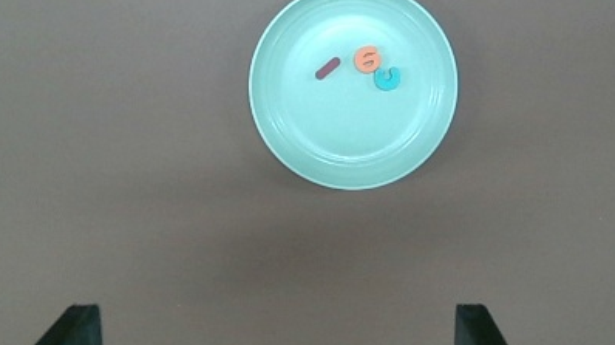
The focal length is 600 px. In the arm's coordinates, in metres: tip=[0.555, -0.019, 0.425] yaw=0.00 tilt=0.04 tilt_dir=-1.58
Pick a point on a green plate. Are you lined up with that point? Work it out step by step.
Green plate: pixel (349, 130)
Spot straight below the gripper: (308, 97)
Offset right in the image ≈ 0.040 m
Offset up in the image ≈ -0.034 m
Image right, in the arm's axes = (cos(yaw), sin(yaw)) = (cos(0.00), sin(0.00)) = (1.000, 0.000)
Image up, in the arm's axes = (-sin(yaw), cos(yaw)) = (0.000, 1.000)
Move = offset right × image right + offset up × image up = 0.040 × (1.000, 0.000) + (-0.034) × (0.000, 1.000) = (0.040, -0.034) m
New position = tip + move = (0.555, -0.019) + (0.040, -0.034) = (0.595, -0.053) m
Length of the move = √(0.040² + (-0.034)²) = 0.052 m
Lined up (within 0.02 m)? 0.052 ≥ 0.02, so no
